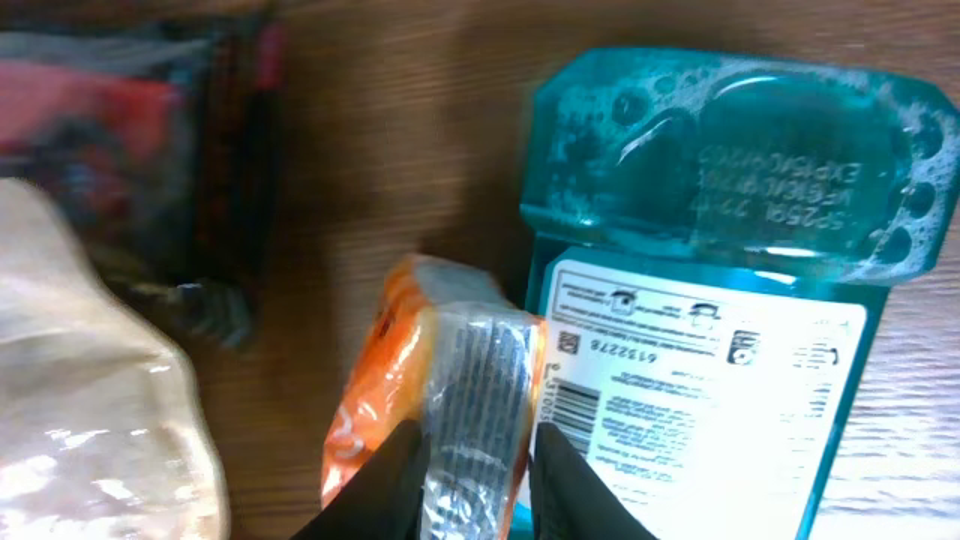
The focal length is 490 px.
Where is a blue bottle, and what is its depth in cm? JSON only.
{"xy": [738, 204], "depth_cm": 8.6}
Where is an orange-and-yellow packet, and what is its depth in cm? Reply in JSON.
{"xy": [447, 368], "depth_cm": 8.7}
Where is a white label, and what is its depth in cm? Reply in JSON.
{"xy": [698, 372], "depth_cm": 9.3}
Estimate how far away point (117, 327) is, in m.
0.106
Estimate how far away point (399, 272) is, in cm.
11.9
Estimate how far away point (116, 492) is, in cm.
11.5
